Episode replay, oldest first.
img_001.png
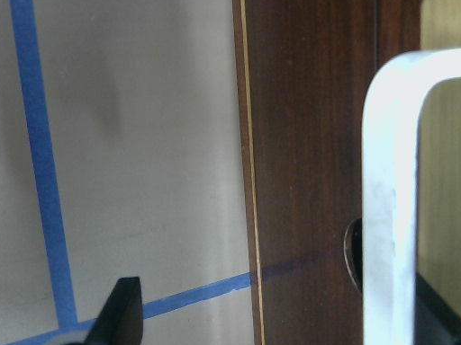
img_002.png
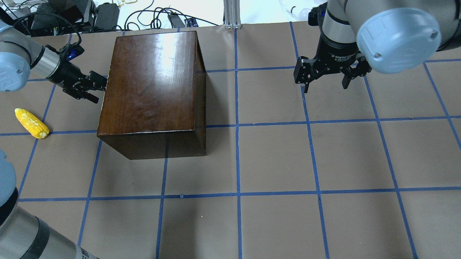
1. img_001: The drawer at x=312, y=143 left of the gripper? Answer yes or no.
no
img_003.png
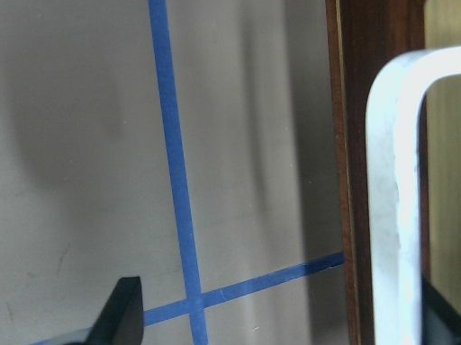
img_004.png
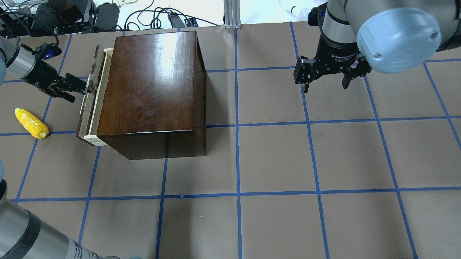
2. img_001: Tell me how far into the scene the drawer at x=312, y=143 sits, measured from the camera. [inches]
7.7
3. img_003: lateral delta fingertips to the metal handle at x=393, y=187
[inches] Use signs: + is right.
+1.4
